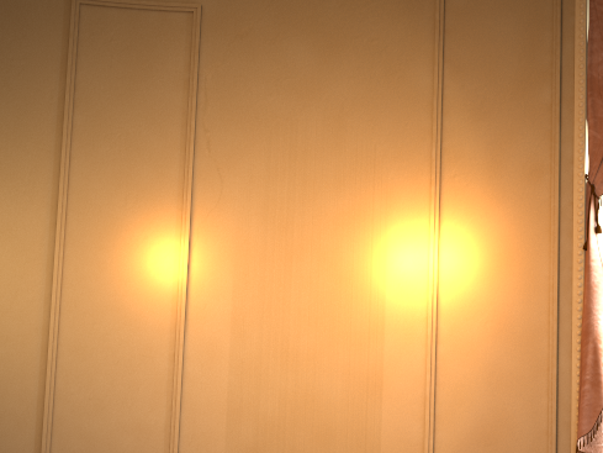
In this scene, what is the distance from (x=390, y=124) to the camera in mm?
5913

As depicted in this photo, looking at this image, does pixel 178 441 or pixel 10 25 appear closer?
pixel 178 441

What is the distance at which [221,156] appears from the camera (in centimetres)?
611

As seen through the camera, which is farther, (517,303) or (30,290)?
(30,290)

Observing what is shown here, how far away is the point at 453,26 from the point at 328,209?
1165 millimetres

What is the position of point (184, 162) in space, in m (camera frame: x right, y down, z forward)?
(-0.64, -0.34, 6.13)

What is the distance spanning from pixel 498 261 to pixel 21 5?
2953 millimetres

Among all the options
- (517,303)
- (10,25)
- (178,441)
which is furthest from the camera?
(10,25)

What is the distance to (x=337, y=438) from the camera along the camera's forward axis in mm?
5624

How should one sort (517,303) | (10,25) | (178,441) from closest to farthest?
(517,303), (178,441), (10,25)

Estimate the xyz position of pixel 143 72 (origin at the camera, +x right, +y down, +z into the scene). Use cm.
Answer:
(-86, -84, 624)

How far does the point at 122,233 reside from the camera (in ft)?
19.8

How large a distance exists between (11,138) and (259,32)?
4.80ft

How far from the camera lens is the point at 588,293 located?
5.00 m

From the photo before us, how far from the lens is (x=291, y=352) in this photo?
5.80m

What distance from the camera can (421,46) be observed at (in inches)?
234

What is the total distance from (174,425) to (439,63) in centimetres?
237

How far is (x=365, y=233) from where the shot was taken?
19.1 ft

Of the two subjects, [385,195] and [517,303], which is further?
[385,195]

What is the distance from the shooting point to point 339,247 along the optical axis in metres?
5.85

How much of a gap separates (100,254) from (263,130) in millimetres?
1113

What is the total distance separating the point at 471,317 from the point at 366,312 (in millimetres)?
575

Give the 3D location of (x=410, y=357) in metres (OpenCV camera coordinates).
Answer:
(0.56, 0.67, 5.58)
